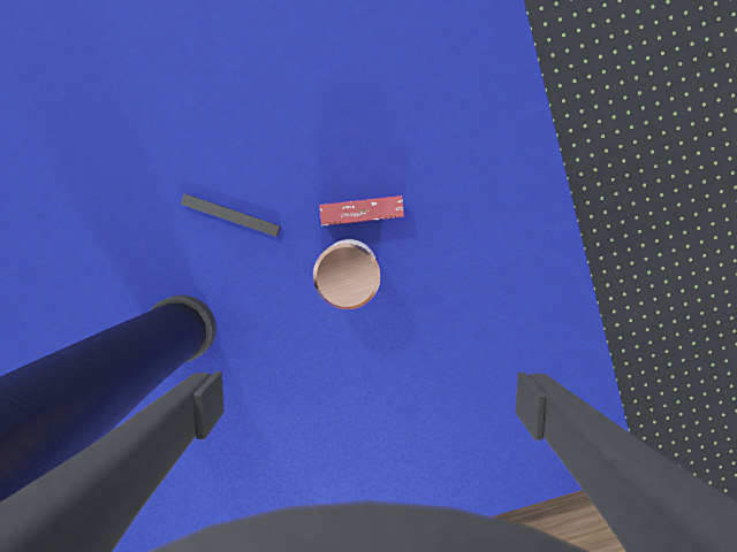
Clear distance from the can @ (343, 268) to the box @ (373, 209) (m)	0.022
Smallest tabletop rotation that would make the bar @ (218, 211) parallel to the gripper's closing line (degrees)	19
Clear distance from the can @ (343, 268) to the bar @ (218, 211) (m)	0.067
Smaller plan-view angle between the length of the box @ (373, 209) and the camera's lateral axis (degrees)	6
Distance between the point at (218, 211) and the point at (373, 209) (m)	0.203
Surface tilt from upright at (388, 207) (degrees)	90
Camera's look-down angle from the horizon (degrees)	83
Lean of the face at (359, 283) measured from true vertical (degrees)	90
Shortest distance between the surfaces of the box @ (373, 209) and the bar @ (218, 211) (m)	0.058
